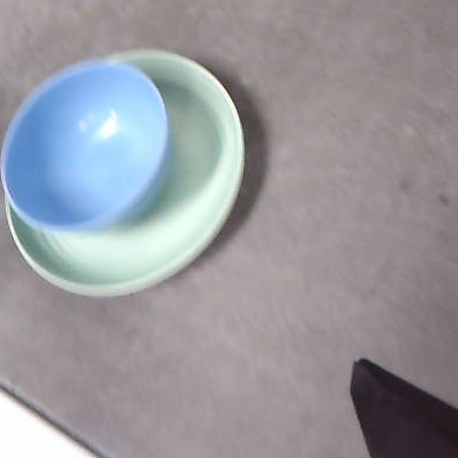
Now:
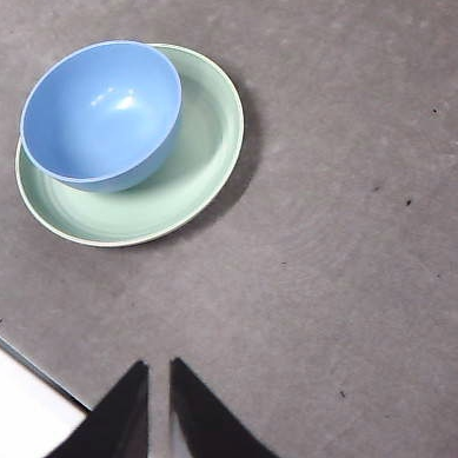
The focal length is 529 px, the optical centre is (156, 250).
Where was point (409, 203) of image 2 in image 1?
[444, 200]
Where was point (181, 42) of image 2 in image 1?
[165, 43]
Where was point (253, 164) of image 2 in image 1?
[260, 174]
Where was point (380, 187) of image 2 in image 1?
[409, 185]
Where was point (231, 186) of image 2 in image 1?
[238, 202]
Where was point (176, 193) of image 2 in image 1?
[179, 218]
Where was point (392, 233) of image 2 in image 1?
[427, 238]
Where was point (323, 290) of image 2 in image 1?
[354, 313]
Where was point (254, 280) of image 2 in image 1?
[277, 309]
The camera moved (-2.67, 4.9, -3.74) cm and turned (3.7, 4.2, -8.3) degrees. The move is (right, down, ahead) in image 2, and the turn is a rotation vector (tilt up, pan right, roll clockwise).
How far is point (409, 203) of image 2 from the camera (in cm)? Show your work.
In image 1: (444, 200)
Lens distortion: small
Corrected for the turn = (444, 200) rotated by (-3.7, -4.2, 8.3) degrees = (397, 273)
Parallax in y = 273 - 203 = 70 px
Pixels from centre = 273 - 250 = 23 px
Depth = (focal length × move down - pixels from centre × move ahead) / parallax = (529 × 4.9 - 23 × (-3.74)) / 70 = (2592.1 - (-86.02)) / 70 = 2678.12 / 70 = 38.3 cm
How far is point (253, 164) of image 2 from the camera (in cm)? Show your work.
In image 1: (260, 174)
Lens distortion: small
Corrected for the turn = (260, 174) rotated by (-3.7, -4.2, 8.3) degrees = (227, 222)
Parallax in y = 222 - 164 = 58 px
Pixels from centre = 222 - 250 = -28 px
Depth = (focal length × move down - pixels from centre × move ahead) / parallax = (529 × 4.9 - (-28) × (-3.74)) / 58 = (2592.1 - 104.72) / 58 = 2487.38 / 58 = 42.9 cm
